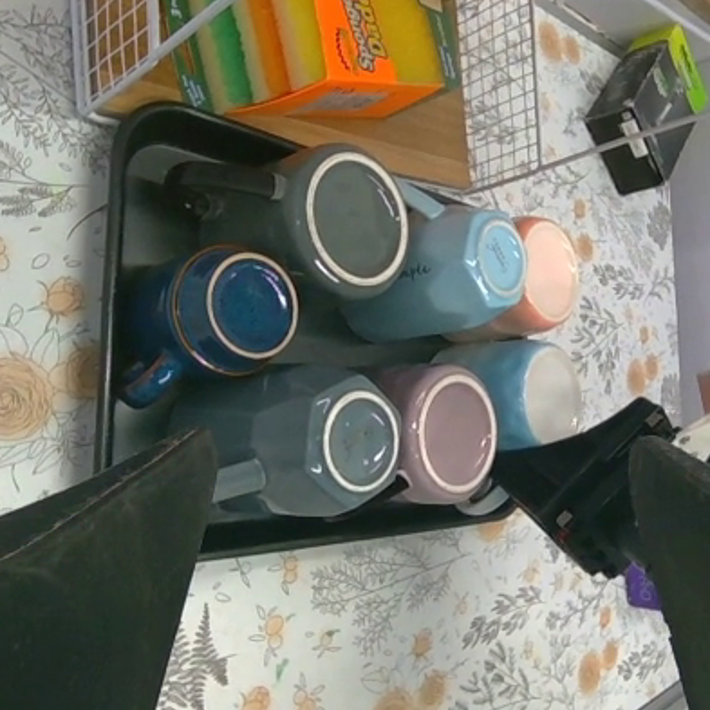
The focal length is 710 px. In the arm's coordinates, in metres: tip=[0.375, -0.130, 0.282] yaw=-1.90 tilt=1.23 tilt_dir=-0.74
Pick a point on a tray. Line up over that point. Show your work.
Tray: pixel (134, 158)
Where the gripper would land: (1, 460)
Error right in the image ~ 0.046 m
Error up in the image ~ 0.160 m
Image right, in the arm's axes = (cos(yaw), sin(yaw)) = (cos(-1.90), sin(-1.90)) = (-0.323, -0.946)
Image up, in the arm's axes = (-sin(yaw), cos(yaw)) = (0.946, -0.323)
Move = error right * image right + error up * image up = 0.046 * (-0.323, -0.946) + 0.160 * (0.946, -0.323) = (0.137, -0.095) m
Goal = tip + move = (0.375, -0.130) + (0.137, -0.095) = (0.512, -0.225) m
Length of the move = sqrt(0.137**2 + (-0.095)**2) = 0.167 m
Lined up to begin with (within 0.02 m)? 0.167 >= 0.02, so no
